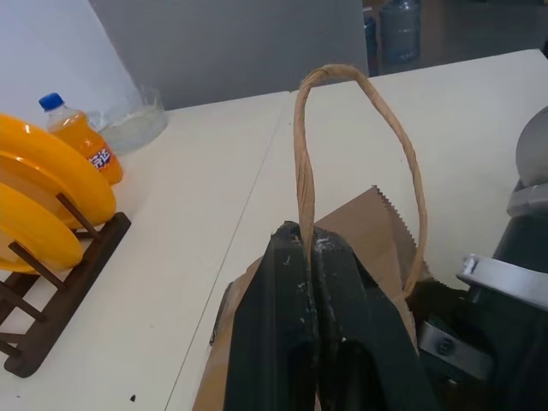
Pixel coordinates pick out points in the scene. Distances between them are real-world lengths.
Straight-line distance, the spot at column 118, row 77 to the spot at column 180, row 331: 64 centimeters.
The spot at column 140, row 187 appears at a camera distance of 52 centimeters.
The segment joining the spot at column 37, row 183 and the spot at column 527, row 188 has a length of 43 centimeters.
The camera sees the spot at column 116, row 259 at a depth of 41 centimeters.
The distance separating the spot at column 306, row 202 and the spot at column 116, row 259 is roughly 39 centimeters.
